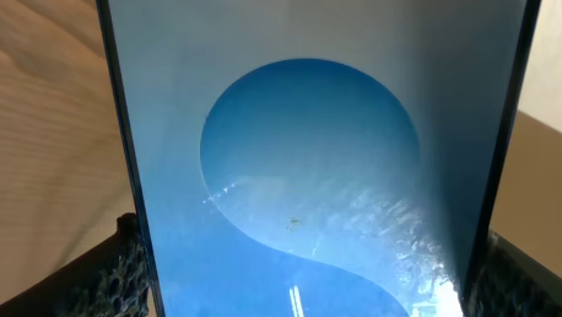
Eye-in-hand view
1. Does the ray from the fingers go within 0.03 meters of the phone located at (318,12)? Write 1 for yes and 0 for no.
0
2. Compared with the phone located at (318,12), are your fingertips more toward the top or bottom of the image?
bottom
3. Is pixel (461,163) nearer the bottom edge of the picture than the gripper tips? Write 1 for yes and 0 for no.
0
